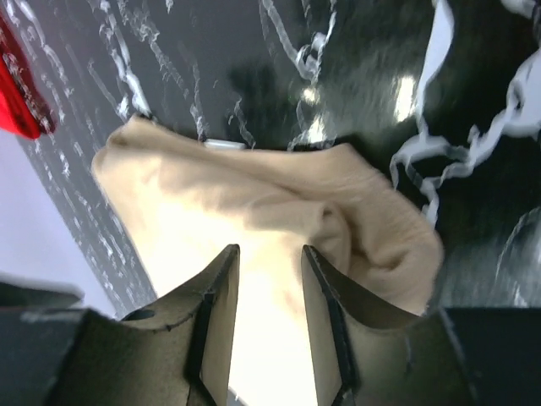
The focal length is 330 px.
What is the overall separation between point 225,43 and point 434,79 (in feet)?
0.310

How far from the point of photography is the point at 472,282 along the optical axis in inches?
4.94

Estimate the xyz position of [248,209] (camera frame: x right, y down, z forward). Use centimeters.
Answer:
(-1.2, 0.1, 15.9)

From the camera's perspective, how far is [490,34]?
3.43 inches

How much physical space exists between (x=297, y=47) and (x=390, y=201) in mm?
70

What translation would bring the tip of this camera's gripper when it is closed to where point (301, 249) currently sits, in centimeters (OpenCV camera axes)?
(1.4, 0.0, -0.1)

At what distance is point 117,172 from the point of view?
230mm

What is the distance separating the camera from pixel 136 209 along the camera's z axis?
0.244 meters

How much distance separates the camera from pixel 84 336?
34mm

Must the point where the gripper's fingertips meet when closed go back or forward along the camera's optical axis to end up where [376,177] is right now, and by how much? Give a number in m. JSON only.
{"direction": "back", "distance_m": 0.019}

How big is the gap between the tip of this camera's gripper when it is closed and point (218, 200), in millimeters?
41

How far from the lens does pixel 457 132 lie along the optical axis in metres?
0.104

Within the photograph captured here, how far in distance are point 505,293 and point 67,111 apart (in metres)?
0.397

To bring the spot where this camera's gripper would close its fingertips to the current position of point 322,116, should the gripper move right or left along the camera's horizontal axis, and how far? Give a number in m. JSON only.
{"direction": "right", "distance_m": 0.022}

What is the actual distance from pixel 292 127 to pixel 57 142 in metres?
0.406

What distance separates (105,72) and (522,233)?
270 mm

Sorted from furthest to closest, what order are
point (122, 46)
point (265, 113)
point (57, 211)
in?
1. point (57, 211)
2. point (122, 46)
3. point (265, 113)

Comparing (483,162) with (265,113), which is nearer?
(483,162)

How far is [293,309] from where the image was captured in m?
0.172

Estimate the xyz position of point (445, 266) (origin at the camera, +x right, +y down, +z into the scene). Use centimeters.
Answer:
(6.8, 2.4, 13.0)

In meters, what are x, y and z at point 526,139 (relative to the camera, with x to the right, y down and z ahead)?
(0.071, -0.019, 0.093)

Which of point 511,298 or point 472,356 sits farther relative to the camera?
point 511,298

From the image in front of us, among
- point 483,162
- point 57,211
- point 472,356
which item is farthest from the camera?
point 57,211

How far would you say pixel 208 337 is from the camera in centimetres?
7.8

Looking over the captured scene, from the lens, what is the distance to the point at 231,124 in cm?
17.7

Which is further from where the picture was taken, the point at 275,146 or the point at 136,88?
the point at 136,88

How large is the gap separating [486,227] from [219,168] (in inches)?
4.91
